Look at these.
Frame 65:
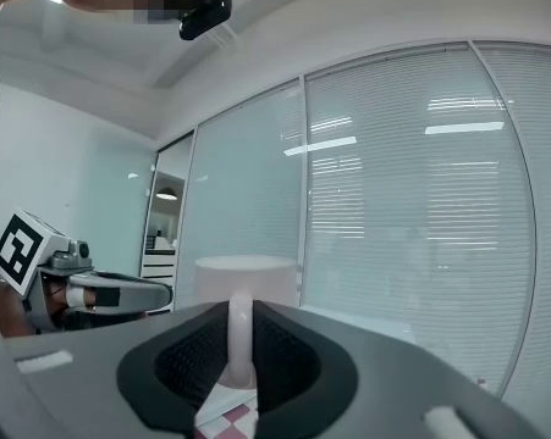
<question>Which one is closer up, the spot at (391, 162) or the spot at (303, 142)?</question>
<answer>Should be the spot at (391, 162).</answer>
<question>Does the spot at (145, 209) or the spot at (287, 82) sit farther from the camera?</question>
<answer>the spot at (145, 209)</answer>
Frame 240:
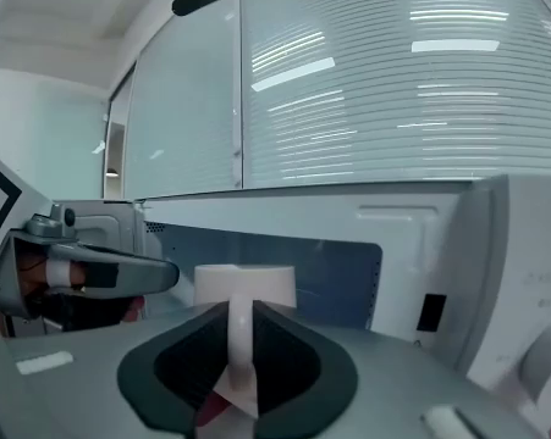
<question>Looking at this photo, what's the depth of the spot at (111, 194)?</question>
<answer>Somewhere near 6.1 feet.</answer>
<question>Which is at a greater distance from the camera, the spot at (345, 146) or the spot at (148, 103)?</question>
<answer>The spot at (148, 103), by depth.</answer>
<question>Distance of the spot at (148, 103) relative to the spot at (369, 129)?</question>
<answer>Around 4.4 feet, point to point.</answer>
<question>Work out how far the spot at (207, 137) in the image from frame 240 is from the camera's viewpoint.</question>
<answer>The camera is 2.1 feet from the spot at (207, 137) in the image from frame 240.</answer>
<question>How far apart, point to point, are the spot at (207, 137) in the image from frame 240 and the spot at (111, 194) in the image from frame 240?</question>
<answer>Roughly 7.4 feet.</answer>
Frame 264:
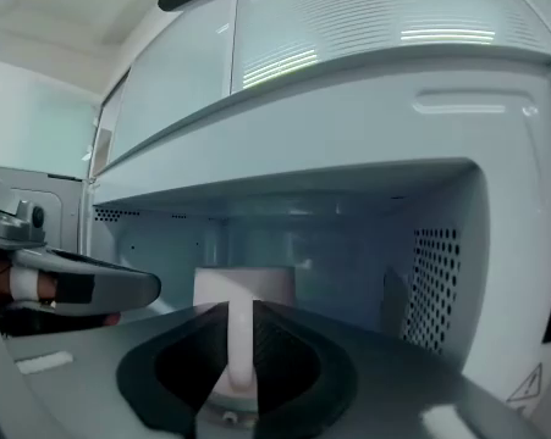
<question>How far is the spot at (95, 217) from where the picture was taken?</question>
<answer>Estimated at 0.5 feet.</answer>
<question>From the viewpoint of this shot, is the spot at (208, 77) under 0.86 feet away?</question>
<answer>No.</answer>
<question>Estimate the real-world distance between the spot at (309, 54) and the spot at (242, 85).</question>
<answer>My estimate is 0.7 feet.</answer>
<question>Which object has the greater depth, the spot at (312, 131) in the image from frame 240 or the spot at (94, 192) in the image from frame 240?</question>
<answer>I think the spot at (94, 192) in the image from frame 240.</answer>
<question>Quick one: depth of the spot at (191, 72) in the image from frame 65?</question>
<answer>7.1 feet.</answer>
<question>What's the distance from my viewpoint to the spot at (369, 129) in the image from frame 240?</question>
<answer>Somewhere near 1.3 feet.</answer>
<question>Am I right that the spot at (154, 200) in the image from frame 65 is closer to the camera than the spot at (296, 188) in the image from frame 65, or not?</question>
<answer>No.</answer>
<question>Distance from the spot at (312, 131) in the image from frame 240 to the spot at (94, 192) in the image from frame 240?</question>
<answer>Roughly 8.8 feet in a straight line.</answer>
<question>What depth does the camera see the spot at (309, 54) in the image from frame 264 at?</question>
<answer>1.4 feet from the camera.</answer>
